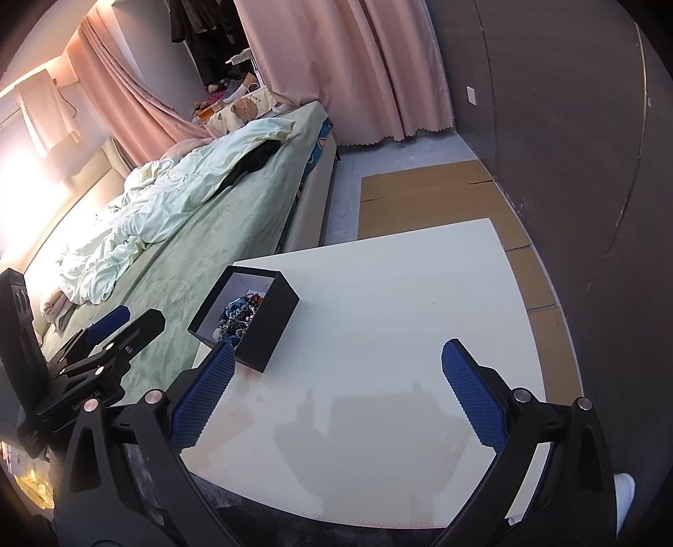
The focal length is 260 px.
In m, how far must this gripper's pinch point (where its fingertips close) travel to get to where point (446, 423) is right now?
0.155

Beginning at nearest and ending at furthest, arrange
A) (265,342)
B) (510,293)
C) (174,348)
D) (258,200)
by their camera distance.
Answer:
1. (510,293)
2. (265,342)
3. (174,348)
4. (258,200)

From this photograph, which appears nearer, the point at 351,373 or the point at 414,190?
the point at 351,373

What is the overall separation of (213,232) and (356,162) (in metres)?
1.216

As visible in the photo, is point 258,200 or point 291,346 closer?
point 291,346

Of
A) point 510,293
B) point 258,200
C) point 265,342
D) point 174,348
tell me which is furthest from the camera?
point 258,200

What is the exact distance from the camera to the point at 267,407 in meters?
0.259

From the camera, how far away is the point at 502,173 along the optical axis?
2.978 ft

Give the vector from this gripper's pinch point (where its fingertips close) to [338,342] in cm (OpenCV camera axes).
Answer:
(0.0, 4.6, 16.0)

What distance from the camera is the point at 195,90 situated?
1761 millimetres

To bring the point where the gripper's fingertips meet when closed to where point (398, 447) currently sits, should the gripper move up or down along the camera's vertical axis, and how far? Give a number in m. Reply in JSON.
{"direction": "down", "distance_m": 0.125}

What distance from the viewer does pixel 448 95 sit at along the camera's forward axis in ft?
4.073

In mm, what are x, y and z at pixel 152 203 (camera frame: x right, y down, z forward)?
(-779, -282, 865)

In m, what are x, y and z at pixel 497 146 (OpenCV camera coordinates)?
(0.694, -0.536, 0.867)

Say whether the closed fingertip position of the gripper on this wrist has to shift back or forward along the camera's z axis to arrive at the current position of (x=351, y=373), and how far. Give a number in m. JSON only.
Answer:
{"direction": "forward", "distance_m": 0.129}

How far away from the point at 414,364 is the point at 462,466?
0.118m

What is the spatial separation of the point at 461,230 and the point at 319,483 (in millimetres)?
353

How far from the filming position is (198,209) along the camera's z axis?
0.736 metres

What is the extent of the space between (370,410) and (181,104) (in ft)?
8.272

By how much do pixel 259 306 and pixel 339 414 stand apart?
14.7 cm

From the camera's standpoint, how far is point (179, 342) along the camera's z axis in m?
0.376

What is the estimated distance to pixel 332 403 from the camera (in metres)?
0.242

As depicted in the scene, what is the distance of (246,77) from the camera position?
153.9 centimetres

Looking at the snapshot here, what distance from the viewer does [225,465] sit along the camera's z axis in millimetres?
217

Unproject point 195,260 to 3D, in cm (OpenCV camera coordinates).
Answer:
(-32.7, -2.3, 53.6)

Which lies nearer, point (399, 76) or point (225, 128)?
point (399, 76)

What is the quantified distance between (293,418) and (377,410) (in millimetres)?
91
